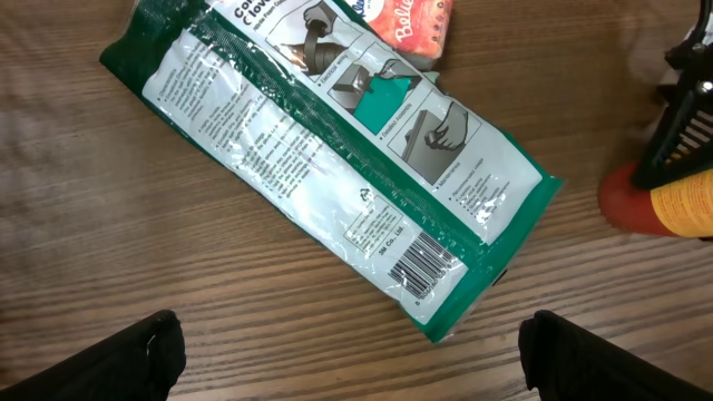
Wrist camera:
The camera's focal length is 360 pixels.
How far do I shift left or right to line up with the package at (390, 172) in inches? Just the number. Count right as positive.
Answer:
+0.8
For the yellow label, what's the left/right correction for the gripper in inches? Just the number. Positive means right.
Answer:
+8.1
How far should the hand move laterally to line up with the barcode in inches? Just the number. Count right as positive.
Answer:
+1.7
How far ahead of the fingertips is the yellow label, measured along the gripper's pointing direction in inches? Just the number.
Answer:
5.3
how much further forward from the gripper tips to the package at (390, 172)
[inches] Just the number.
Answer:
5.4
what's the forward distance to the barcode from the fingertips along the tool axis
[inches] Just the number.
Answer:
4.7
